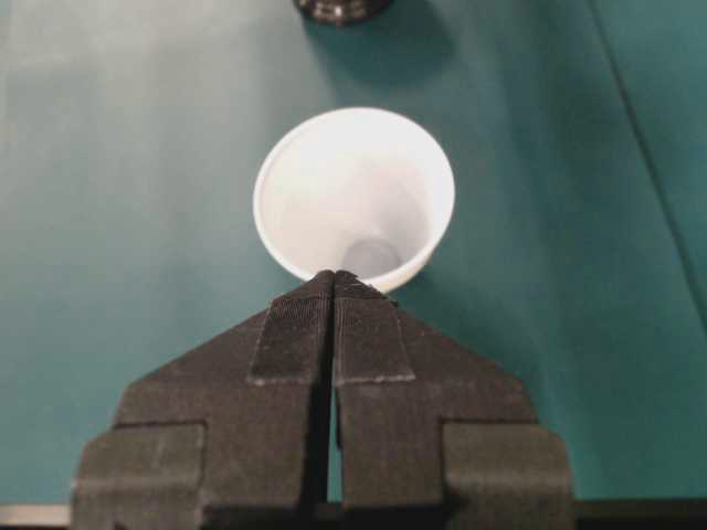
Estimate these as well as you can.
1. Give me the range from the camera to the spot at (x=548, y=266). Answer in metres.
Around 0.335m.
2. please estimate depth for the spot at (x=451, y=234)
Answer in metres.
Depth: 0.348m.
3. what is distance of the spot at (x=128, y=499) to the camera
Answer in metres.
I'd estimate 0.074m.
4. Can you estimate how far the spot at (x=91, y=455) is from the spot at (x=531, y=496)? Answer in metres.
I'd say 0.047m.
